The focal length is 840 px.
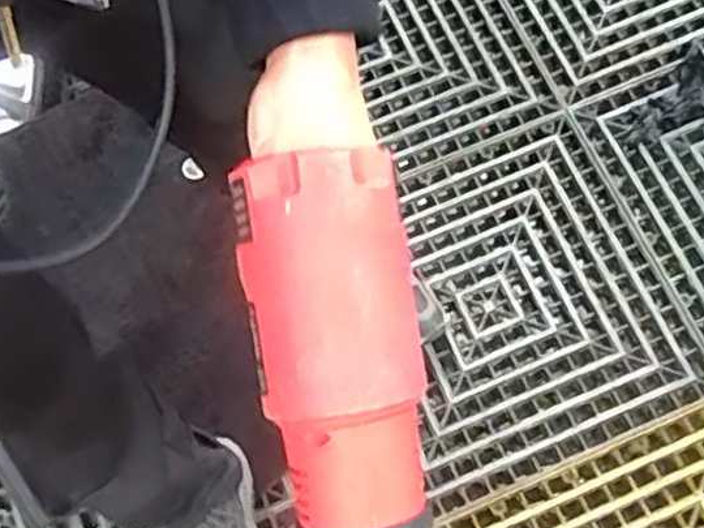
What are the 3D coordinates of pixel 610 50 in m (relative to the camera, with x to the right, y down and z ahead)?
(0.424, -0.350, 1.356)

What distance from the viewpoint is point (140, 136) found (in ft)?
4.166

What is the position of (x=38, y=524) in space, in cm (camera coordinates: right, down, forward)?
(-41.7, 35.0, 115.8)

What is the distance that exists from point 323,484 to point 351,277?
87mm

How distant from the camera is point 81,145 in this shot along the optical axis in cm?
125.8

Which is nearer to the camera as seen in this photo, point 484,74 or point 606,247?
point 606,247

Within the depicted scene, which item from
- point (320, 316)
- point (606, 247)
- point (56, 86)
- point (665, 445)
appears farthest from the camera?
point (56, 86)

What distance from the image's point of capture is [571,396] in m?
1.146

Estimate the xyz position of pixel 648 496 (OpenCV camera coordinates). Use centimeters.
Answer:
(38.9, 30.5, 106.3)

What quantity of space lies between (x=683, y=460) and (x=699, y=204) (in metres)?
0.391

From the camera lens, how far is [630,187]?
4.108ft

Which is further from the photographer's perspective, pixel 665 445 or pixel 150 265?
pixel 150 265

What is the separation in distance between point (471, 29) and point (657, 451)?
2.428 feet

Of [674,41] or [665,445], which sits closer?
[665,445]

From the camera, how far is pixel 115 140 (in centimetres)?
126.5

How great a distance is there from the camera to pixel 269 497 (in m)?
1.133

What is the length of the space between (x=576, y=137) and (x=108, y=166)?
2.317 ft

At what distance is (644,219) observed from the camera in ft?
4.026

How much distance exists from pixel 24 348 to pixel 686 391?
837 millimetres

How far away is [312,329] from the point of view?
346 mm

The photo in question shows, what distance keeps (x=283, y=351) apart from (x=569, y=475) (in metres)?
0.855

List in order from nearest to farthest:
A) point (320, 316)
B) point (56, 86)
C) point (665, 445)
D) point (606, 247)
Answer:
point (320, 316) < point (665, 445) < point (606, 247) < point (56, 86)

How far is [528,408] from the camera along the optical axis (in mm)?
1152
